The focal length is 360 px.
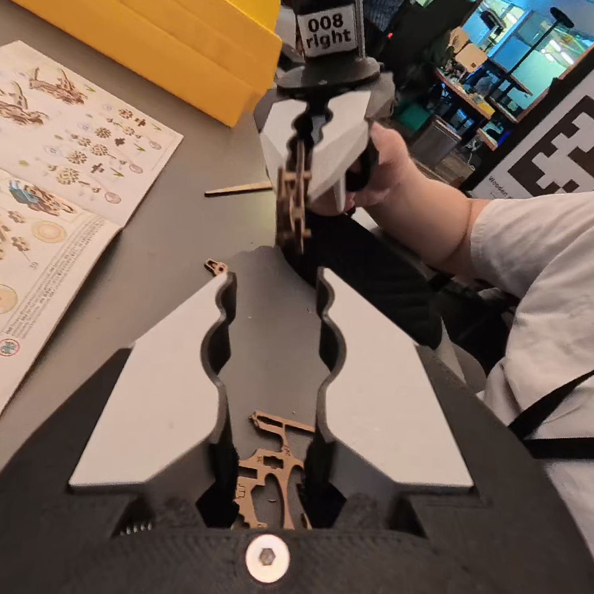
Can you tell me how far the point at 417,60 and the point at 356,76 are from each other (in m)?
2.125

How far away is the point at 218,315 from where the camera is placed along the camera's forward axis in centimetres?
10.5

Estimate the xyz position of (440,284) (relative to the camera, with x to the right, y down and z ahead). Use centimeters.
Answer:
(31.2, -2.6, 81.7)

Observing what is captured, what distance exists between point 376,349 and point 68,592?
0.243 ft

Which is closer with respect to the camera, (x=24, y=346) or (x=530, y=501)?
(x=530, y=501)

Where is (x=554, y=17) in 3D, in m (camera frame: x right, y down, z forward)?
(3.411, -3.719, 5.138)

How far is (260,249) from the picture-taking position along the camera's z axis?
303 millimetres

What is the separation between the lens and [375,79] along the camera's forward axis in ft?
0.814

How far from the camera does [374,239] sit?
39.1 cm

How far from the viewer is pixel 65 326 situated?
171 millimetres

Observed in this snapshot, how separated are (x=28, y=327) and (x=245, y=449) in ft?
0.386

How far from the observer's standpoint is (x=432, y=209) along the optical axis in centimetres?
43.0

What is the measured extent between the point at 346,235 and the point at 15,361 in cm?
28.7

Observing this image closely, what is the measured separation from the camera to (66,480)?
6.1 cm

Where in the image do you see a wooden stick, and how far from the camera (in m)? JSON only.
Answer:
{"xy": [239, 189], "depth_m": 0.335}

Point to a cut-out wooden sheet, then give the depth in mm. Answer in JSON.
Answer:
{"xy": [272, 477], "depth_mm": 186}

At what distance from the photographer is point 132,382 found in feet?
0.267

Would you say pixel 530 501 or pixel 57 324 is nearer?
pixel 530 501

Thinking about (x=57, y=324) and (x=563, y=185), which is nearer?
(x=57, y=324)
